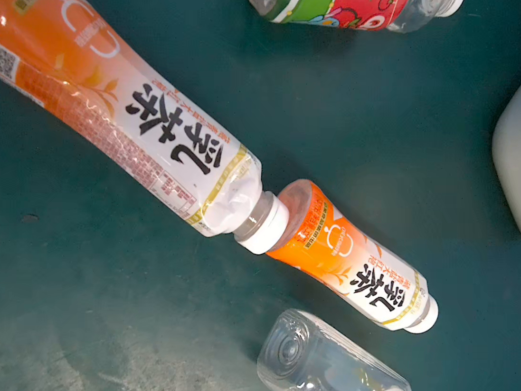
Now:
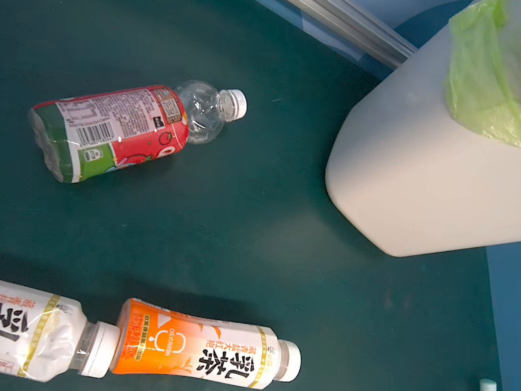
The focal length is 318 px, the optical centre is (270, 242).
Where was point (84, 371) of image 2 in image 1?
[247, 241]
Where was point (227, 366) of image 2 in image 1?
[378, 292]
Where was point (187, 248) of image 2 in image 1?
[347, 151]
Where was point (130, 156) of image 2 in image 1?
[345, 8]
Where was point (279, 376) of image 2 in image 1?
[413, 324]
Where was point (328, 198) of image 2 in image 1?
[489, 151]
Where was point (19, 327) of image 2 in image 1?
[212, 159]
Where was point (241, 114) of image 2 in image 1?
[451, 10]
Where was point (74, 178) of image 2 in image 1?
[281, 14]
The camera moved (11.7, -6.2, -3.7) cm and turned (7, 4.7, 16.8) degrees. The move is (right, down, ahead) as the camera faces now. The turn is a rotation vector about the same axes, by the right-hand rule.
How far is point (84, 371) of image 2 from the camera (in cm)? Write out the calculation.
Match in image 1: (247, 241)
Lens distortion: small, but non-square pixels can throw off triangulation
Depth ≈ 24.3 cm
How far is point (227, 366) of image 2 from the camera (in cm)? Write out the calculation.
Match in image 1: (378, 292)
Lens distortion: small, but non-square pixels can throw off triangulation
Depth ≈ 29.2 cm
